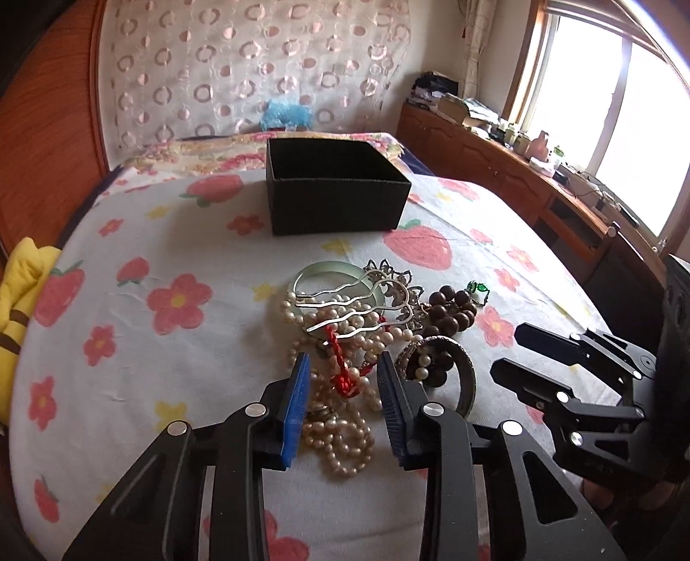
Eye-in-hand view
camera range to the spot at pixel (283, 117): 1.620 metres.
spatial distance the spot at pixel (174, 266) to the spot at pixel (195, 475): 0.185 metres.
depth at the spot at pixel (217, 102): 1.381 metres.
deeper object, the spot at pixel (485, 352) vs the spot at pixel (195, 475): The spot at pixel (485, 352).
the spot at pixel (360, 369) z distance from camera: 0.149 metres.
